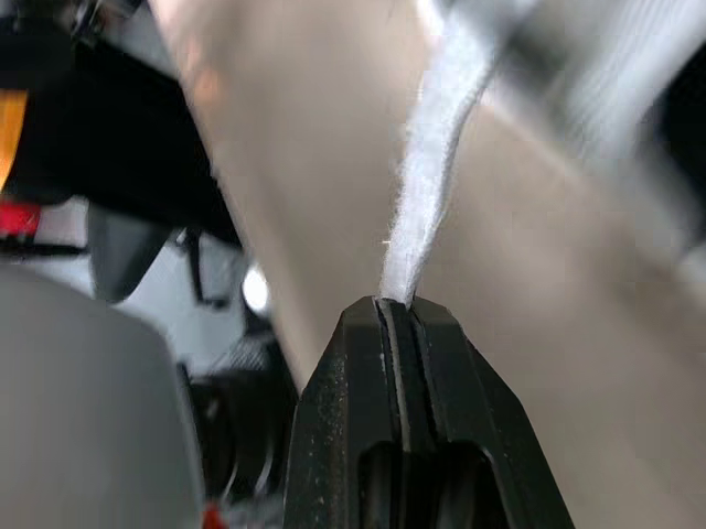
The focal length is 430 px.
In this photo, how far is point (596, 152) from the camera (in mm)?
111

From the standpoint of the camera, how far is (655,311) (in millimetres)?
99

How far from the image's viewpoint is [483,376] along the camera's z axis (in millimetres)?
66

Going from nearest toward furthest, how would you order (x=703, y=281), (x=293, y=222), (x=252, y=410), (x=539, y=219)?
(x=703, y=281)
(x=539, y=219)
(x=293, y=222)
(x=252, y=410)

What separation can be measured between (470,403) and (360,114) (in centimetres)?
13.9

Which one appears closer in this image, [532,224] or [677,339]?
[677,339]

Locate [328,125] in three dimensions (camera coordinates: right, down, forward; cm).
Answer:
(-1.1, -6.2, 18.3)

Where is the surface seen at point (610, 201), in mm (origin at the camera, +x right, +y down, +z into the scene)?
(65, -17, 108)

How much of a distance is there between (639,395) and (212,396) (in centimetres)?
26.3

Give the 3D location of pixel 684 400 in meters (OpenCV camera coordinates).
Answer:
(0.072, 0.029, 0.093)

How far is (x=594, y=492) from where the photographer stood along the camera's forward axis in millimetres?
100

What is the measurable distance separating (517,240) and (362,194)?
64mm

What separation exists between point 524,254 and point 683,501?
0.215ft

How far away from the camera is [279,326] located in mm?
182

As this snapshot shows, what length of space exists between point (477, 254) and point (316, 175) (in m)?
0.083

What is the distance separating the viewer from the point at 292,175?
19.3 cm

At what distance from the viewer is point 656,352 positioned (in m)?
0.097

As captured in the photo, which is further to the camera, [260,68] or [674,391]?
[260,68]

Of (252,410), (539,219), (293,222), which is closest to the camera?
(539,219)

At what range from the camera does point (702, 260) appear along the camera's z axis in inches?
3.72

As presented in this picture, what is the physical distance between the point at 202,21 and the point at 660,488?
32.5 cm

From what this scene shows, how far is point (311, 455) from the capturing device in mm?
56

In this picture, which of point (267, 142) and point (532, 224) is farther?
point (267, 142)
